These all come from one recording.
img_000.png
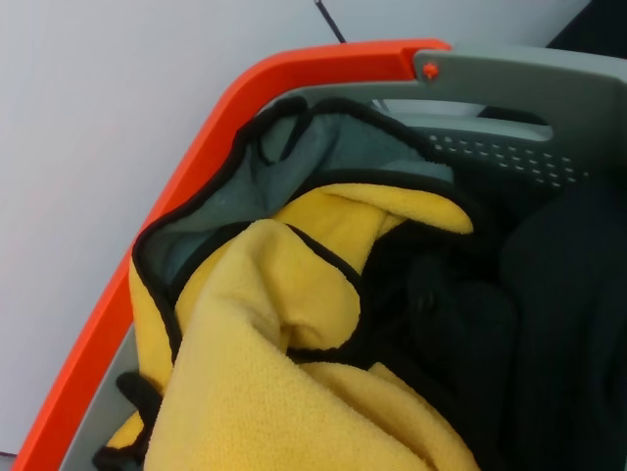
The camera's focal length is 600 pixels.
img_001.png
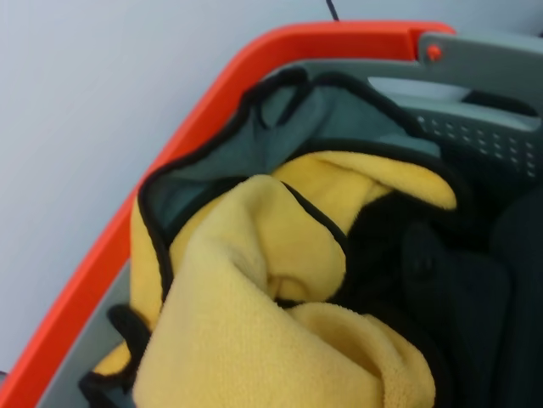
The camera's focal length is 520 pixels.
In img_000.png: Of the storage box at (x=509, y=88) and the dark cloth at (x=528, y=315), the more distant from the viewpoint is the storage box.
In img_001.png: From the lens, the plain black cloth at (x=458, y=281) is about 8.8 inches away.
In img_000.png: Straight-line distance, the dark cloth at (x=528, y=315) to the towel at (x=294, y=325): 4.9 inches.
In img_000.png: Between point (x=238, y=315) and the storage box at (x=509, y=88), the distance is 7.0 inches.
